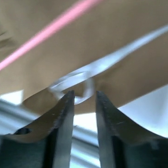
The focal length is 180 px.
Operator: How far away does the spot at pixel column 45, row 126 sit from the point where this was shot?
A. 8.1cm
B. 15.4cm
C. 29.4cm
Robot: A. 8.1cm
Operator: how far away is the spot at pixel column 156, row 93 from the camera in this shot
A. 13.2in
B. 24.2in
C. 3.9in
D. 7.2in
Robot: D. 7.2in
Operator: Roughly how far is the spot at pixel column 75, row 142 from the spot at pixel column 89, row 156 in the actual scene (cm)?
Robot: 2.5cm
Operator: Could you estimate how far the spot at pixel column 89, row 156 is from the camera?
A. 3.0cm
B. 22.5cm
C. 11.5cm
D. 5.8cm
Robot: B. 22.5cm
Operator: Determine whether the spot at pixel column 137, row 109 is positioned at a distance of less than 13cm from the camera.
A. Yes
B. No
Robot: B. No
